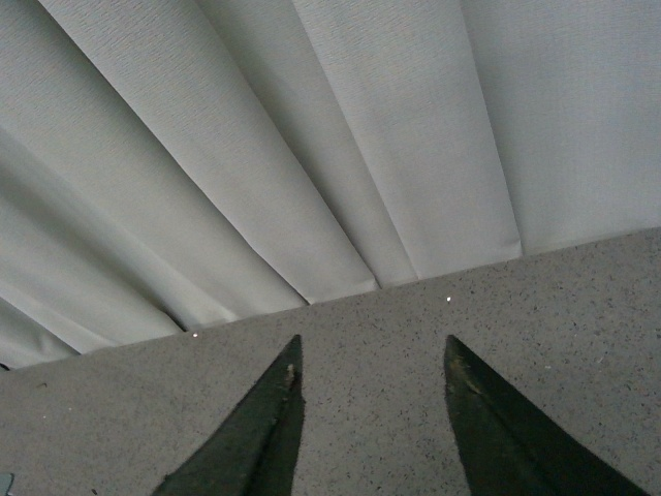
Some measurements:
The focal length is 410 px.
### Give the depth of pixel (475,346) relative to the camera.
33.7 centimeters

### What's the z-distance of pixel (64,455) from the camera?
47.0 centimeters

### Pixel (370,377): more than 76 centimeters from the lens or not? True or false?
False

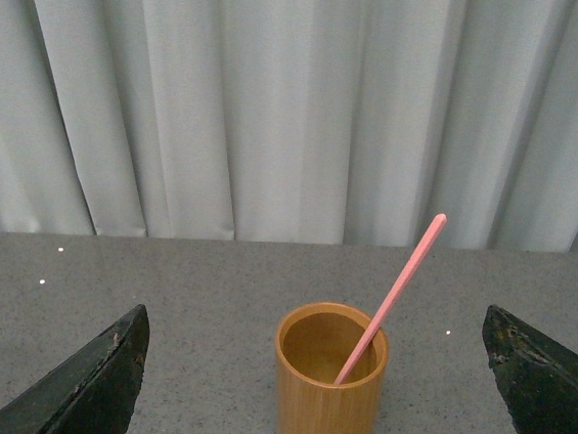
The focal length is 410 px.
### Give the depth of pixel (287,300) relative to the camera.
51.6 centimeters

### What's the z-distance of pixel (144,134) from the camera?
57.0 centimeters

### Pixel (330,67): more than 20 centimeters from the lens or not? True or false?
True

